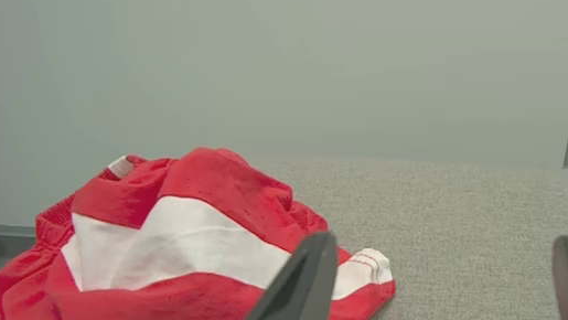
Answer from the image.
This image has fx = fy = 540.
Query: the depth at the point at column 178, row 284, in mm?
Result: about 244 millimetres
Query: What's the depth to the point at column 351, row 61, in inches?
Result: about 30.1 inches
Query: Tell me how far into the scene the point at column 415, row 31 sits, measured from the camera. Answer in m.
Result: about 0.726 metres
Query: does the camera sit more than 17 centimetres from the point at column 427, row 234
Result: yes
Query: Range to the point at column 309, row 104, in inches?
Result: about 31.8 inches
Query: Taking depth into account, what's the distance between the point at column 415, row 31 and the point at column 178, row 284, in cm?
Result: about 57.7 centimetres
